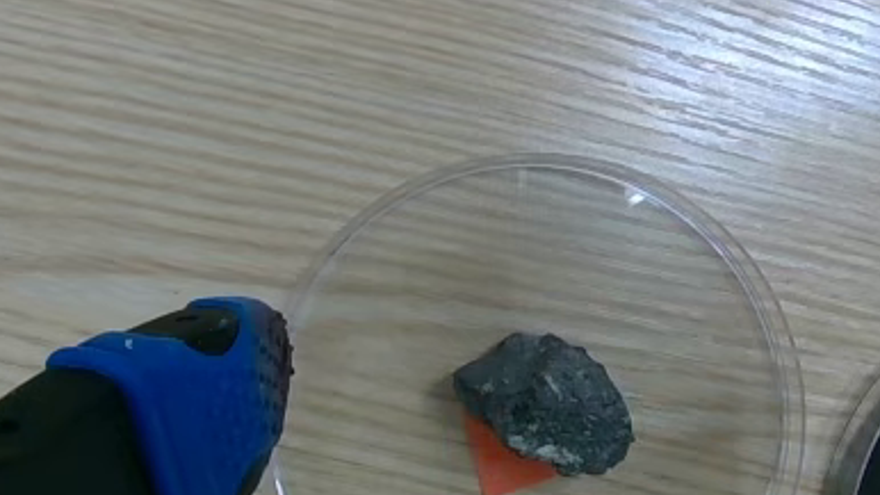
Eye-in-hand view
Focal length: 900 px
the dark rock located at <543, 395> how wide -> 30 mm
